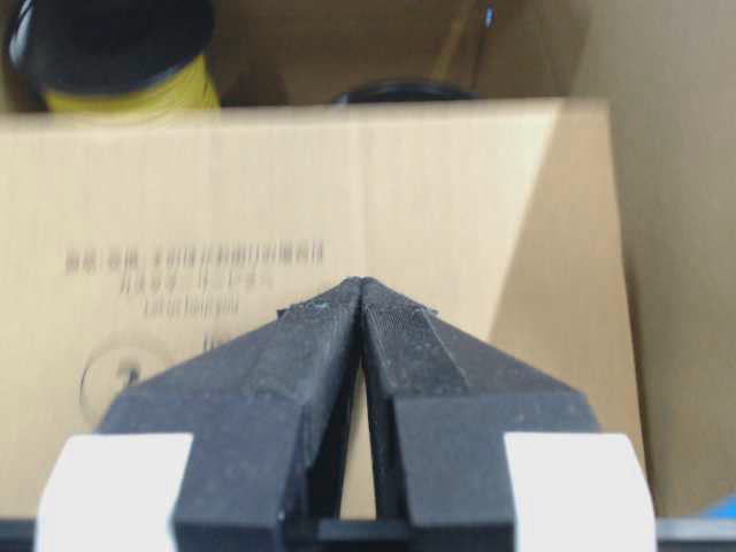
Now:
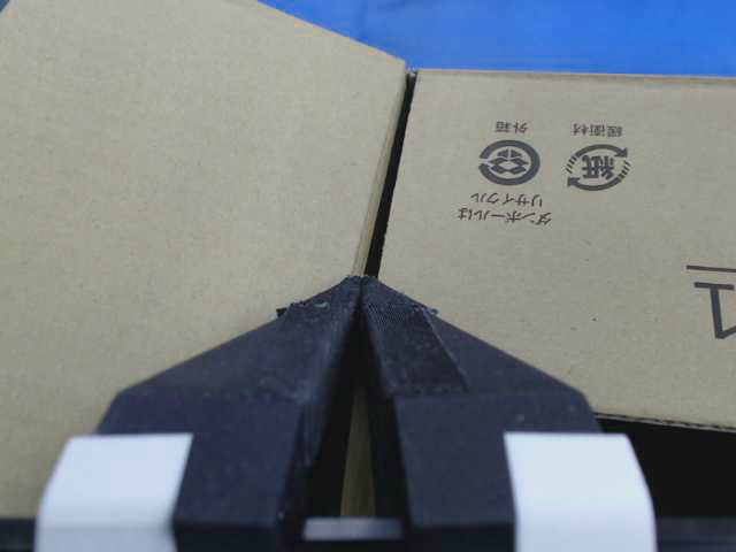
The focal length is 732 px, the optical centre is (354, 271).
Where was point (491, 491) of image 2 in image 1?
on the gripper
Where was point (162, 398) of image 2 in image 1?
on the gripper
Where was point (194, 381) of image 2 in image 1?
on the gripper
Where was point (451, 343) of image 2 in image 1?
on the gripper
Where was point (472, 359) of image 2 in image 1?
on the gripper
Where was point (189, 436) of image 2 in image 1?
on the gripper
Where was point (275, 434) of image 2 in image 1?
on the gripper
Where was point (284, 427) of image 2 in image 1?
on the gripper
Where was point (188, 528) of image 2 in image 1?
on the gripper
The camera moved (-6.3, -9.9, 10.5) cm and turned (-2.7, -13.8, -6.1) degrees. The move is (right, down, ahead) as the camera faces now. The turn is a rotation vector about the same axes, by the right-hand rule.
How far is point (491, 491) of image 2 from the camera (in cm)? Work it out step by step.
Match in image 1: it moves with the camera, so can't triangulate
Depth ≈ 6.5 cm
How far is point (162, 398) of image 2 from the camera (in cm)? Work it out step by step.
Match in image 1: it moves with the camera, so can't triangulate
Depth ≈ 7.5 cm
